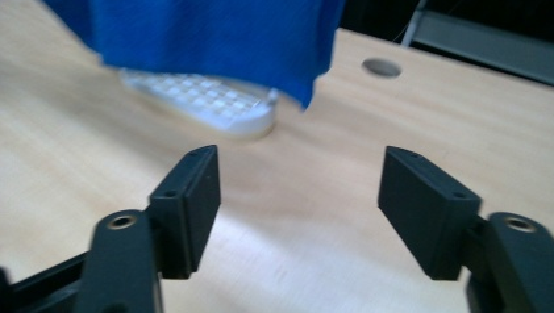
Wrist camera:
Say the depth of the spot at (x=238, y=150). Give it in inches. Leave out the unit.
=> 9.5
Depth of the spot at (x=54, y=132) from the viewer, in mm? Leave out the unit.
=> 241
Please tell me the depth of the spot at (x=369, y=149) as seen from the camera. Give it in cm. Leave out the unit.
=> 25.3
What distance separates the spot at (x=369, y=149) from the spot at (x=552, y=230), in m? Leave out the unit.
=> 0.140
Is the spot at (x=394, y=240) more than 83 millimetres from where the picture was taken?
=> yes
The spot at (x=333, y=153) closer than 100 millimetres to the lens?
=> no
